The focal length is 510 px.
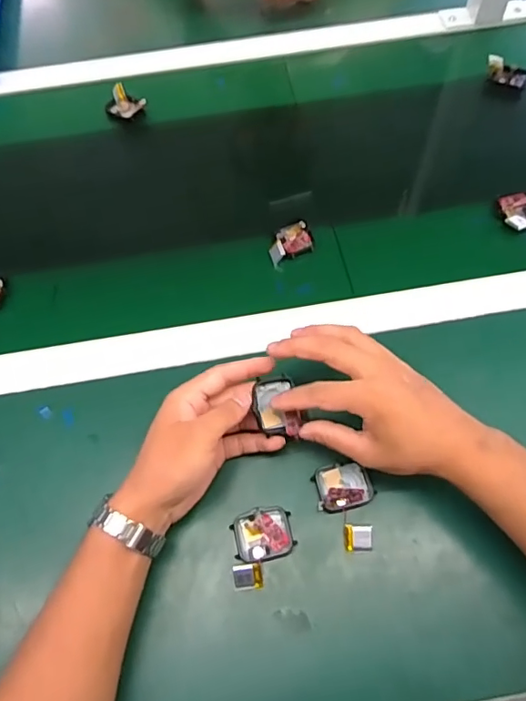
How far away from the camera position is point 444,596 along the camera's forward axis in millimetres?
388

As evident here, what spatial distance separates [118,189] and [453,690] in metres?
0.575

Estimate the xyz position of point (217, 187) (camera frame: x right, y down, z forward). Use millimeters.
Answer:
(-56, -200, 627)

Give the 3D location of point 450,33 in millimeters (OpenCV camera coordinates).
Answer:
(250, -424, 686)

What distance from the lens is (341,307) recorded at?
0.540m

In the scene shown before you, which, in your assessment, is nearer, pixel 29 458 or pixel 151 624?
pixel 151 624

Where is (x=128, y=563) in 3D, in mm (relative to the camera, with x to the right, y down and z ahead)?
(-93, 148, 357)

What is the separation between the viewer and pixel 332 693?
366 millimetres

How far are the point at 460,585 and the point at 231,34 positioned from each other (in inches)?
31.37

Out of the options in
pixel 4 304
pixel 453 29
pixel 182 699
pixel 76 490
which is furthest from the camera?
pixel 453 29

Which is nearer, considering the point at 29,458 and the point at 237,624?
the point at 237,624

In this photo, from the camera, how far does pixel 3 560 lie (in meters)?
0.406

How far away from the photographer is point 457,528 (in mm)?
402

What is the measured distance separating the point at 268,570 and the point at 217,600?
0.146 feet

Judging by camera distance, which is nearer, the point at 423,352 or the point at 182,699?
the point at 182,699

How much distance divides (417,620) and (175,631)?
0.181m

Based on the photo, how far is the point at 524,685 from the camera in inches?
14.07

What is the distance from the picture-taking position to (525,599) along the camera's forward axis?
0.377 meters

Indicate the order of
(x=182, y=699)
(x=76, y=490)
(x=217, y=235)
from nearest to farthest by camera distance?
(x=182, y=699), (x=76, y=490), (x=217, y=235)

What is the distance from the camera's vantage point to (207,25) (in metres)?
0.785

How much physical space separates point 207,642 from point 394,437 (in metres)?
0.207

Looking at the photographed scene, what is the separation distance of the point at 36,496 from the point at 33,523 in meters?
0.021

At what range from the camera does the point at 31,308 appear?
52.1 cm
